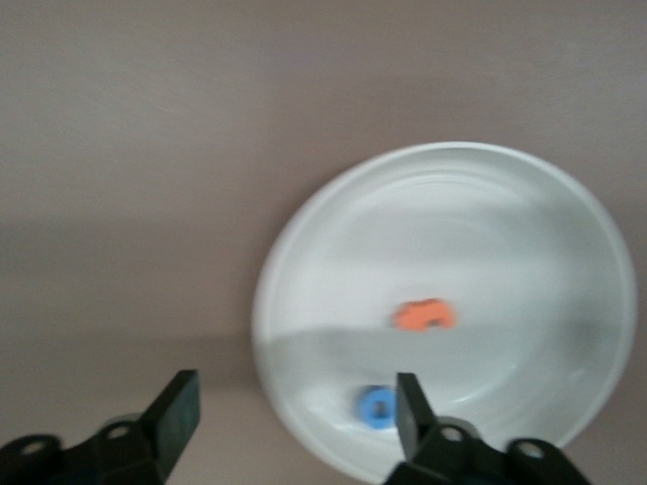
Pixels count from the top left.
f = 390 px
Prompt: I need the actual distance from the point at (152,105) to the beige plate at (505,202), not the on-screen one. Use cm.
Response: The distance is about 19.6 cm.

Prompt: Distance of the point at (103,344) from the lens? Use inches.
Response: I'd say 9.2 in.

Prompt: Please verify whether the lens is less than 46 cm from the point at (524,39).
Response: yes

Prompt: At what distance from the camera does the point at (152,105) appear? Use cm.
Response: It's about 20.6 cm away.

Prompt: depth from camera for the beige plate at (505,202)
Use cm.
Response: Close to 20.9 cm.

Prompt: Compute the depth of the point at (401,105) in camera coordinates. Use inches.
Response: Maybe 8.1 in.

